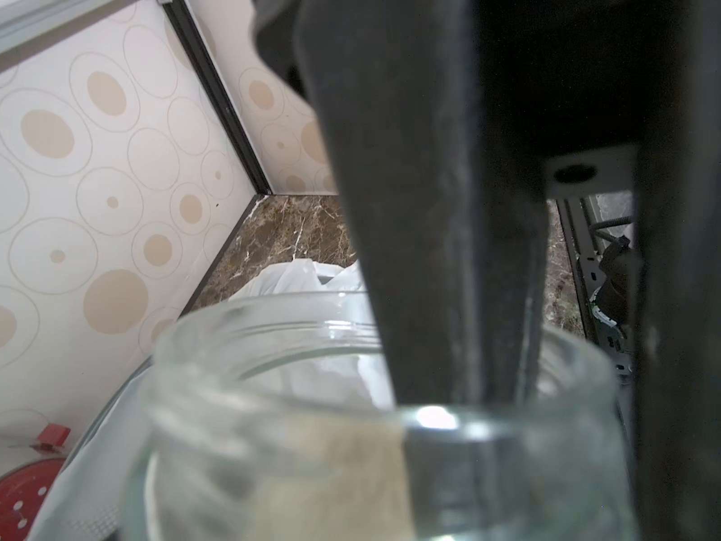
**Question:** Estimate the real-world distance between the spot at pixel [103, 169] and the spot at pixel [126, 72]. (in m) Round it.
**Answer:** 0.16 m

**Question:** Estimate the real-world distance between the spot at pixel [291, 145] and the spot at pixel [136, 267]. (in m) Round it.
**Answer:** 0.42 m

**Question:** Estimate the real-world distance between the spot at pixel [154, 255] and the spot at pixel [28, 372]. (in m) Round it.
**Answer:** 0.24 m

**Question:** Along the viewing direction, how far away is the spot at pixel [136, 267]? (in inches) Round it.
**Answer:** 22 in

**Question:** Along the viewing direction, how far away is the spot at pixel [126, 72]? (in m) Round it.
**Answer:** 0.52 m

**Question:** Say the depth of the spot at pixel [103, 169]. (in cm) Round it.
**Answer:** 50 cm

